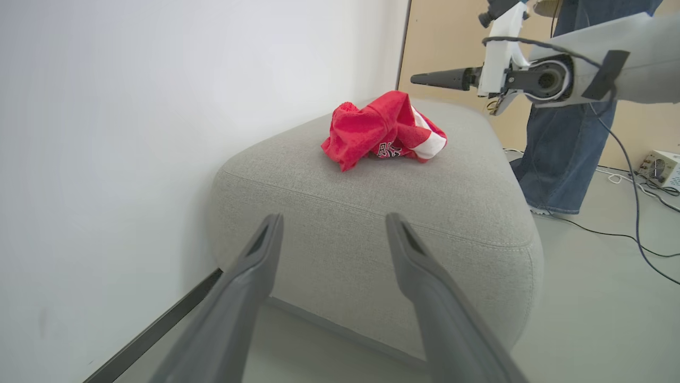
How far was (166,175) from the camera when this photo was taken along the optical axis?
0.439m

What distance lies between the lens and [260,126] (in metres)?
0.611

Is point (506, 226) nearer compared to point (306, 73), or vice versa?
point (506, 226)

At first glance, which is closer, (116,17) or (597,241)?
(116,17)

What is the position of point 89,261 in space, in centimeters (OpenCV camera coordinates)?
(-36.4, 11.3, 36.5)

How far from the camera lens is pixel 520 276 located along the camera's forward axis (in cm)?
30.9

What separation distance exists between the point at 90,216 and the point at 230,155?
0.846 ft

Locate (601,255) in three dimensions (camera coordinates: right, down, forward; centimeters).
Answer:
(84.3, 22.6, 79.0)

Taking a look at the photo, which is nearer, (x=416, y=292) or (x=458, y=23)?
(x=416, y=292)

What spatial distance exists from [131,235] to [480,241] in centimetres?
51.9

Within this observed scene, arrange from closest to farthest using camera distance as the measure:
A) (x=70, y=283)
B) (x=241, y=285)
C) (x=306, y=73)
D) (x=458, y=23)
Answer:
1. (x=241, y=285)
2. (x=70, y=283)
3. (x=306, y=73)
4. (x=458, y=23)

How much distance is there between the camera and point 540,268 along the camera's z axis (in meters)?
0.318

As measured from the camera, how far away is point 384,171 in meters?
0.412

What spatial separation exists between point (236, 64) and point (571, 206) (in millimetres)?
1167

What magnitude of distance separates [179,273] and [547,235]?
43.72 inches

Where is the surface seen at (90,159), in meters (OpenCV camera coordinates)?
(-0.330, -0.034, 0.334)

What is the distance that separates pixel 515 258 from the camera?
30.7 cm

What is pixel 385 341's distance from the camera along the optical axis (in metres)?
0.385

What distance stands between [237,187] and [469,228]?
0.355 metres

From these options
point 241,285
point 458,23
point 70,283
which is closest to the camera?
point 241,285

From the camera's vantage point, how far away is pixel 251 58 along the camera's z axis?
1.726 feet

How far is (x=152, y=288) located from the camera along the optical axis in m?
0.472

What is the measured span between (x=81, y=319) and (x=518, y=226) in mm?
636
